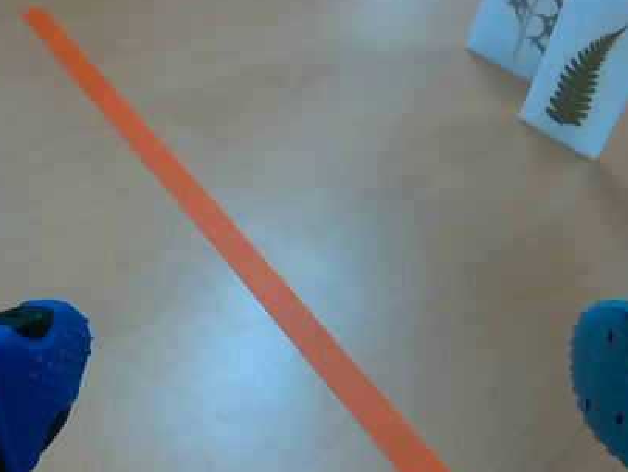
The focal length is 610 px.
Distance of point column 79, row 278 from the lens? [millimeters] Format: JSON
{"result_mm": 340}
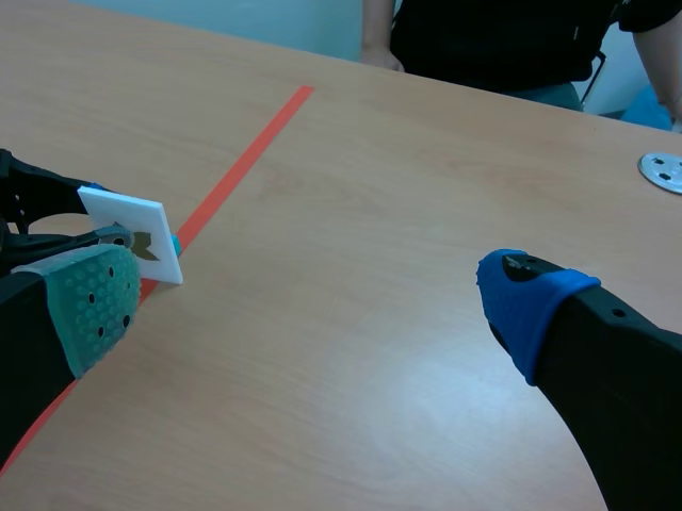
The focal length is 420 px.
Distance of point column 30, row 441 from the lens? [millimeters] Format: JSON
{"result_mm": 282}
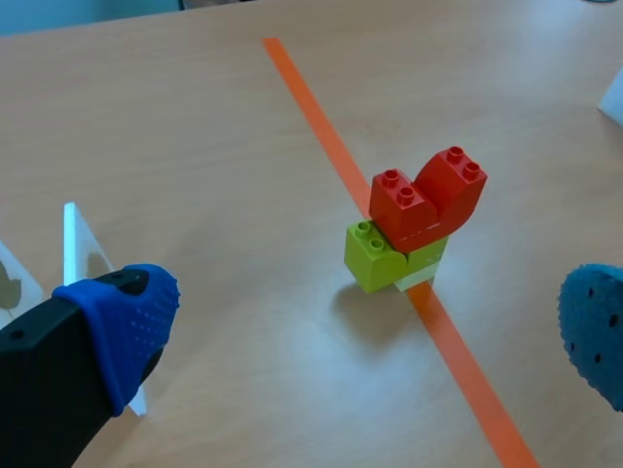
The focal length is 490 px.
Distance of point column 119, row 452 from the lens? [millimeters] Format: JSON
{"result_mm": 279}
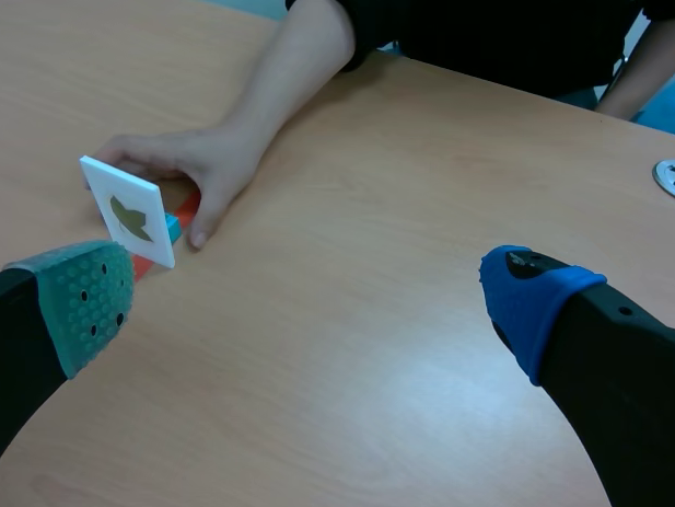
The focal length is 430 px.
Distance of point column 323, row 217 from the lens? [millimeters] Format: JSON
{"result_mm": 418}
